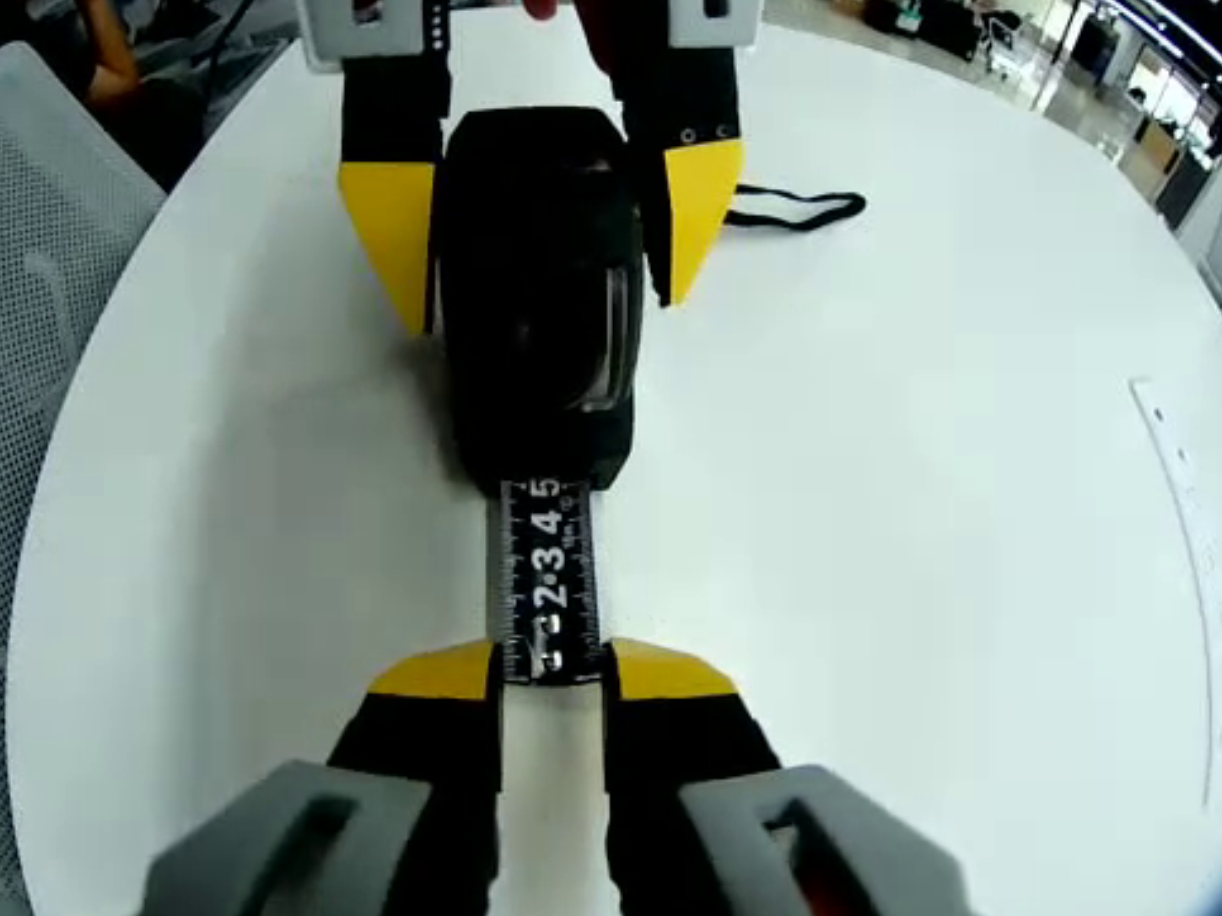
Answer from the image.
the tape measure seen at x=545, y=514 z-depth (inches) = 5
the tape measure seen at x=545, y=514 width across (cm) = 2
